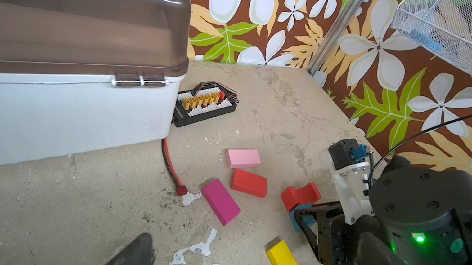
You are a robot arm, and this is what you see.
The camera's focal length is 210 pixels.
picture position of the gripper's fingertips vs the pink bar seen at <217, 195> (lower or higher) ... Lower.
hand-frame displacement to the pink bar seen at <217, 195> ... Left 5.5 centimeters; down 13.6 centimeters; forward 17.5 centimeters.
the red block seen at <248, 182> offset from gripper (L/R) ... Left 1.0 centimeters.
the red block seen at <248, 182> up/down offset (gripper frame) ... Down 14.3 centimeters.
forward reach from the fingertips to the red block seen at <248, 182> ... 21.1 centimeters.
